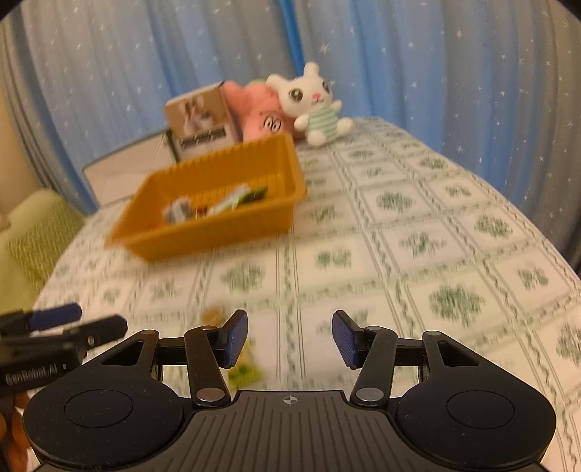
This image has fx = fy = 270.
Would the surface at (380, 232) be farther from the viewpoint than the surface at (143, 146)?
Answer: nope
Judge whether the surface at (375, 274) lies more than 20 cm away from the camera.
Answer: yep
Now find how far the surface at (380, 232) is from the surface at (395, 142).
Answer: 29.5 cm
